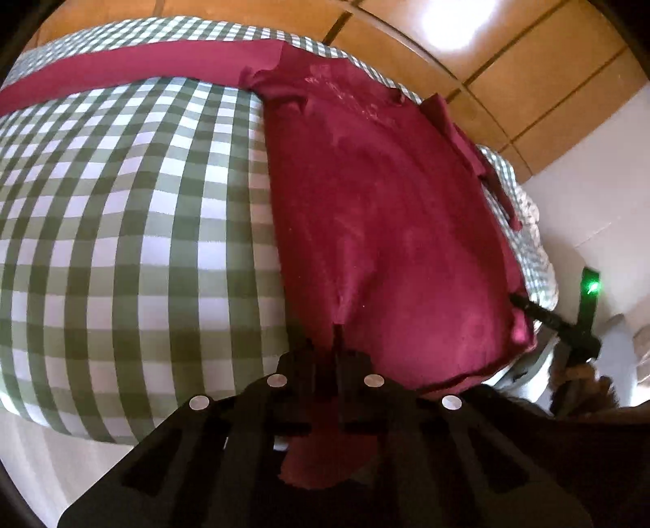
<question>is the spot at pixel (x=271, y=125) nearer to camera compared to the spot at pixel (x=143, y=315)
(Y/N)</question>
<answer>N</answer>
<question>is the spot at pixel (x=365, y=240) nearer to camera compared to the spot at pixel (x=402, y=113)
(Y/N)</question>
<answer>Y</answer>
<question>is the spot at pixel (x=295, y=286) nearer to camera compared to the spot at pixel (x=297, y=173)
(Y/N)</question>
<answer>Y</answer>
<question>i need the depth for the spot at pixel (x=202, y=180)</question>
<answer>From where the picture was taken, the spot at pixel (x=202, y=180) is about 12.6 cm away.</answer>
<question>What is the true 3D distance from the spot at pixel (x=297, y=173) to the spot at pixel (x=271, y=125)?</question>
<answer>Between the spot at pixel (x=297, y=173) and the spot at pixel (x=271, y=125), the distance is 6.3 cm.</answer>
